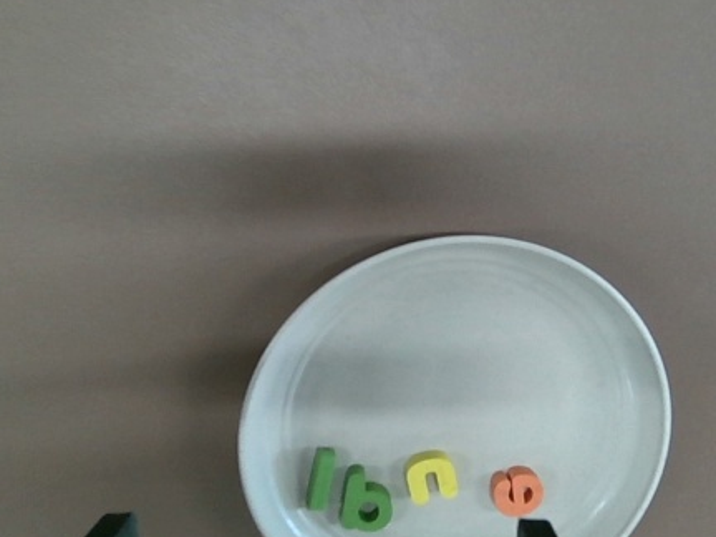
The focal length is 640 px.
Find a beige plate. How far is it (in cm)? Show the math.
Position in the image: (504, 347)
Endpoints: (262, 531), (646, 328)
Apparent size = √((646 − 262)² + (531 − 328)²) = 434 px
True size ≈ 19.7 cm
Depth = focal length × true size ÷ apparent size = 640 × 19.7 ÷ 434 = 29.1 cm
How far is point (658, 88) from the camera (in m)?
0.28
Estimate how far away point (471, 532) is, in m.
0.33
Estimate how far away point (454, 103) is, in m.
0.28
